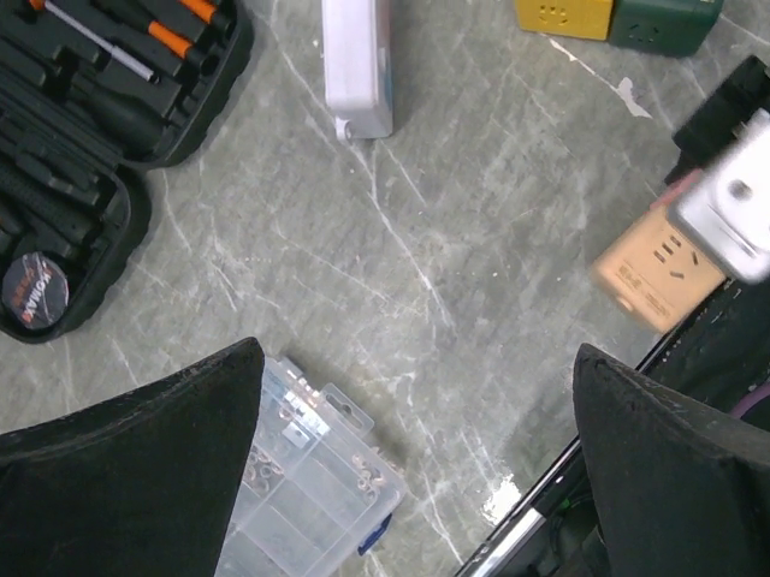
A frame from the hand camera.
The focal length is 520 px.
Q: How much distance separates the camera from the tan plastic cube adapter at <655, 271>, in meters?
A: Depth: 0.300 m.
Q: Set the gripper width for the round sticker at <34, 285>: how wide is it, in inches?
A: 2.1 in
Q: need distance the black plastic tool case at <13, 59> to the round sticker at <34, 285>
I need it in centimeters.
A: 16.2 cm
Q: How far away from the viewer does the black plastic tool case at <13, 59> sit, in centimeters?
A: About 36.6 cm.
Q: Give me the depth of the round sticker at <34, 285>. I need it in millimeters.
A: About 369 mm.
